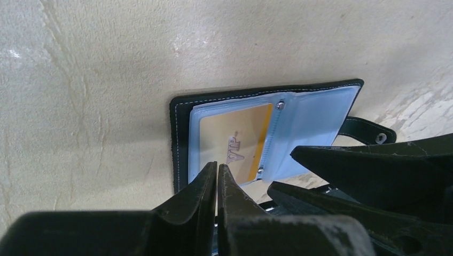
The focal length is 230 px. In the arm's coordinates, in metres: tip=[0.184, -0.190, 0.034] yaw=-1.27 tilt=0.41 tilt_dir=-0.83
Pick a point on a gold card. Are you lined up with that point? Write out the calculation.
Gold card: pixel (233, 130)
Spot straight below the gripper: (208, 148)
Offset right in the picture ≈ 0.019 m
Offset up in the picture ≈ 0.010 m
Picture right, in the arm's axes = (cos(yaw), sin(yaw)) = (cos(-1.27), sin(-1.27)) = (0.296, -0.955)
Picture up, in the arm's axes = (-sin(yaw), cos(yaw)) = (0.955, 0.296)
Move = offset right * picture right + offset up * picture up = 0.019 * (0.296, -0.955) + 0.010 * (0.955, 0.296) = (0.015, -0.015) m
Target = tip + move = (0.184, -0.190) + (0.015, -0.015) = (0.199, -0.205) m
Distance to move = sqrt(0.015^2 + (-0.015)^2) = 0.021 m
Lined up (within 0.02 m)? 0.021 >= 0.02, so no
